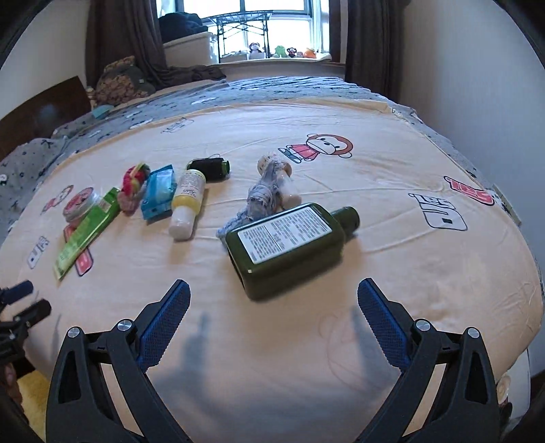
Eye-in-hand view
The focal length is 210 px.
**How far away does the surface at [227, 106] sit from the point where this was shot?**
0.484 meters

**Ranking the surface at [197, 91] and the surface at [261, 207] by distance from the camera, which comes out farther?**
the surface at [197, 91]

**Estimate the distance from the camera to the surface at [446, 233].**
0.163 meters

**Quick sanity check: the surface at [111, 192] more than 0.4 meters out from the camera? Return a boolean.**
false

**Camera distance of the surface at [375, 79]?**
1.123 meters

